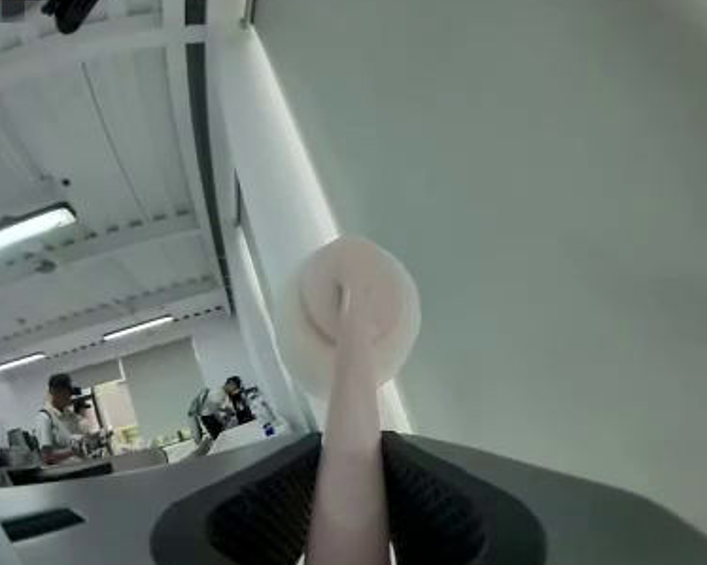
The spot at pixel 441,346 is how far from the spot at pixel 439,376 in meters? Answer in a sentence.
That's roughly 0.073 m.
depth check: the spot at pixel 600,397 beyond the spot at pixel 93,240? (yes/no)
No.
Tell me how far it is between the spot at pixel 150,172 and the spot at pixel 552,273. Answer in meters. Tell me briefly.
About 2.816 m, straight-line.
